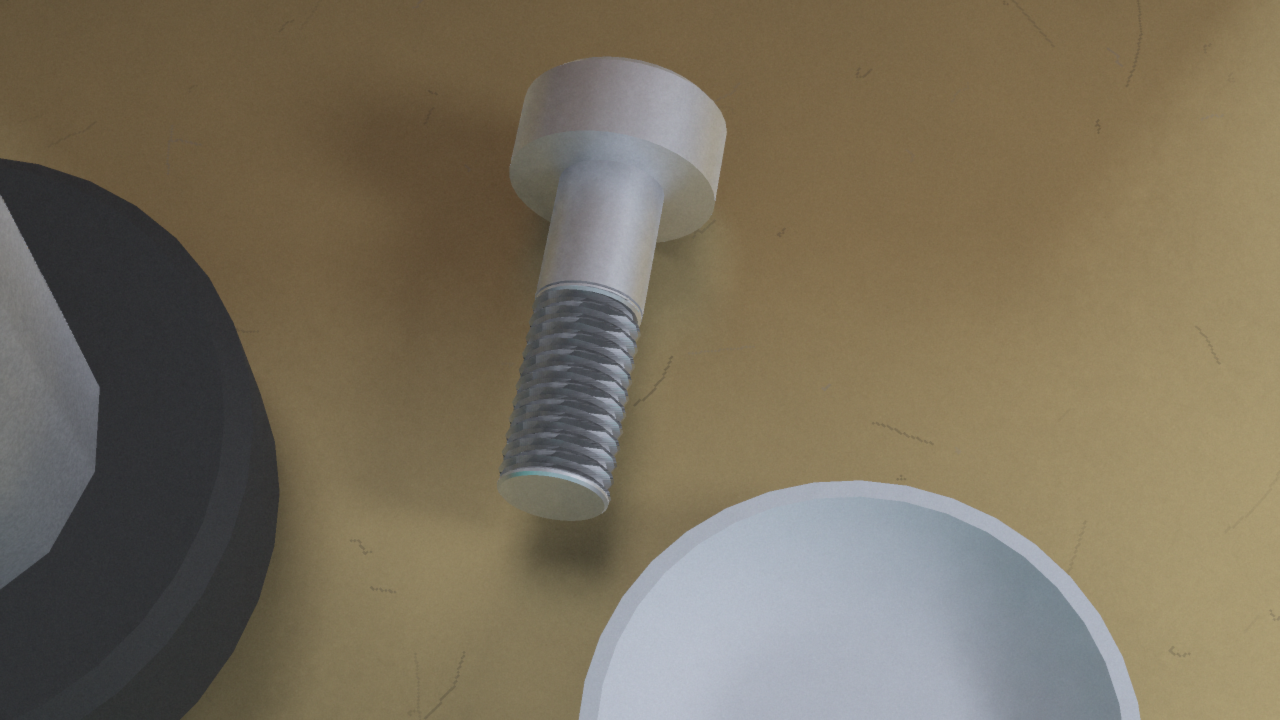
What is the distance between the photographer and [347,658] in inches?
15.25

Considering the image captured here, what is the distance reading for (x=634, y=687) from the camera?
14.56 inches

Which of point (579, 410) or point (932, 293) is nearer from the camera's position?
point (579, 410)

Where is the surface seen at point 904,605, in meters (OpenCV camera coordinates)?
(0.045, 0.042, 0.383)

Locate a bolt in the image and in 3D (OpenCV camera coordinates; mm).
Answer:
[607,213], at (-6, -26, 394)

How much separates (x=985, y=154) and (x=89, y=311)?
17.1 centimetres

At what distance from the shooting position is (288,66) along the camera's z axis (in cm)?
44.5

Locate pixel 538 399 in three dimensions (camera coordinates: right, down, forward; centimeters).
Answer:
(-1.7, 0.7, 38.2)

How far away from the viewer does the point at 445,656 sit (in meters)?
0.387

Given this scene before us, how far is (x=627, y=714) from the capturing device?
0.368 meters

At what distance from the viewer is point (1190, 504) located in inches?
15.64

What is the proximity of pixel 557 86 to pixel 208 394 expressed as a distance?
84mm

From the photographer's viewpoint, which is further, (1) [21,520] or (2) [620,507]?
(2) [620,507]

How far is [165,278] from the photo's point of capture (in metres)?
0.383

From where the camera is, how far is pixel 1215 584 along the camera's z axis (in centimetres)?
39.0

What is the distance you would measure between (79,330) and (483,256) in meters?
0.081

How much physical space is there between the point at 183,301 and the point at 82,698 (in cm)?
7.0

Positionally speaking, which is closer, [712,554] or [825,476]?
[712,554]
